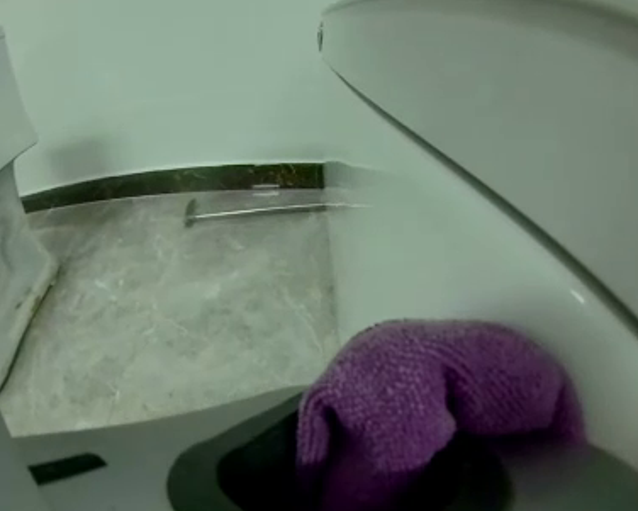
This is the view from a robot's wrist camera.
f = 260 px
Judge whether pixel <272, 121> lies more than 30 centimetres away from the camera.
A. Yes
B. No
A

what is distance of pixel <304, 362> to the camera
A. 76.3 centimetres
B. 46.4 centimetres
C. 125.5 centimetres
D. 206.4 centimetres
B

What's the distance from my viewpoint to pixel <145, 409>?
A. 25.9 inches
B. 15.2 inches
B

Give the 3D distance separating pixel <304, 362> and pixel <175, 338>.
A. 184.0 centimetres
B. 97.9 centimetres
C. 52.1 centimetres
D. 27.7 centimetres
D

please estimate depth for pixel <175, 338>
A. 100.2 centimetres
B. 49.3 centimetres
B

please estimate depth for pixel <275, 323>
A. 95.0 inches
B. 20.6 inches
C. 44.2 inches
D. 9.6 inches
B

